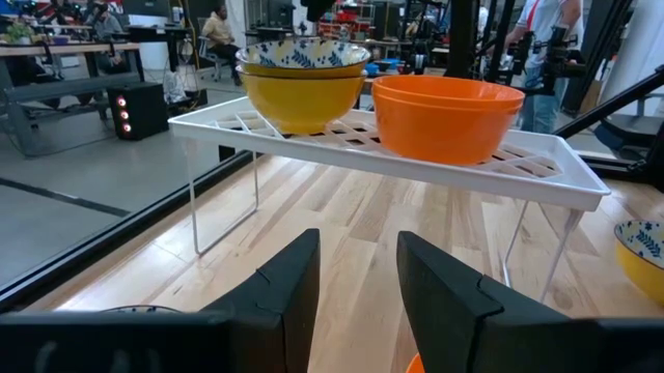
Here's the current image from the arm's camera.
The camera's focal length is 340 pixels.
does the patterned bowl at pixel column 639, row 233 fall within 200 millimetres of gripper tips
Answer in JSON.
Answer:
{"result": false}
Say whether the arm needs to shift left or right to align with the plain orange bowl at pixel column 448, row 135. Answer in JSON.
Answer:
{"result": "right"}
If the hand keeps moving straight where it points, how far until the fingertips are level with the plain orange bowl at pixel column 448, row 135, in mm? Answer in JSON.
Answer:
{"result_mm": 144}
